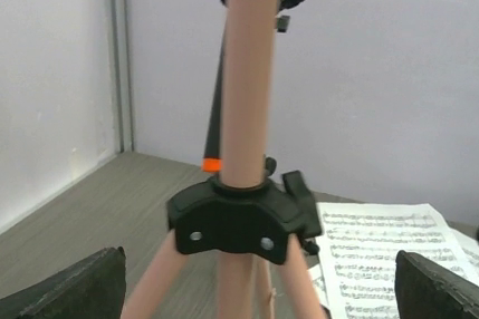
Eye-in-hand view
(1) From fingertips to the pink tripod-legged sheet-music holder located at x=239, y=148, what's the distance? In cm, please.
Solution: 6.7 cm
